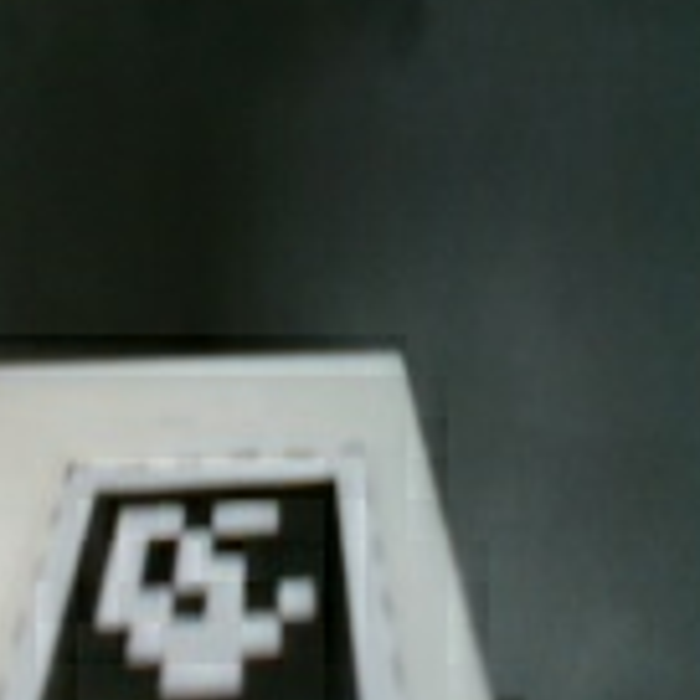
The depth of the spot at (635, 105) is 5.2 inches.
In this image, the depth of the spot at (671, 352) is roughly 5.5 inches.
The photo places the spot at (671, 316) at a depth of 5.5 inches.
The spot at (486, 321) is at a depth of 5.4 inches.
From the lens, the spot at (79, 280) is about 5.1 inches away.
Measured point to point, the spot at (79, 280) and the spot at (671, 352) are 3.9 inches apart.
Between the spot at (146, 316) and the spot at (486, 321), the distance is 2.2 inches.
